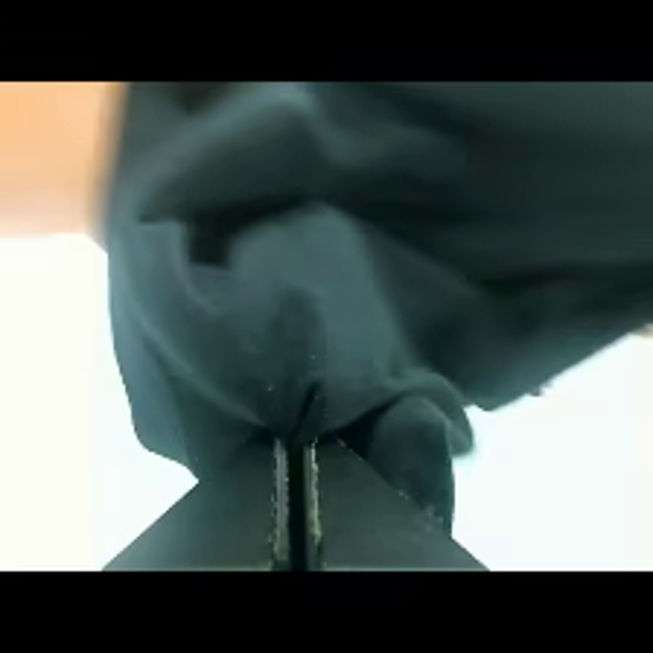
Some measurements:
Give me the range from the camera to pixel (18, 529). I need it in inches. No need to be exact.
21 inches
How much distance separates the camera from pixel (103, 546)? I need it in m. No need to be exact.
0.57 meters
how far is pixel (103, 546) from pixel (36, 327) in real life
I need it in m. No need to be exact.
0.21 meters
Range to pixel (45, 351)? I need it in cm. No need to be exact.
64 centimeters
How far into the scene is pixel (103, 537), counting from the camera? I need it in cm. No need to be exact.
57 centimeters
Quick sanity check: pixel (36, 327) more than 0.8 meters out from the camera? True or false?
False
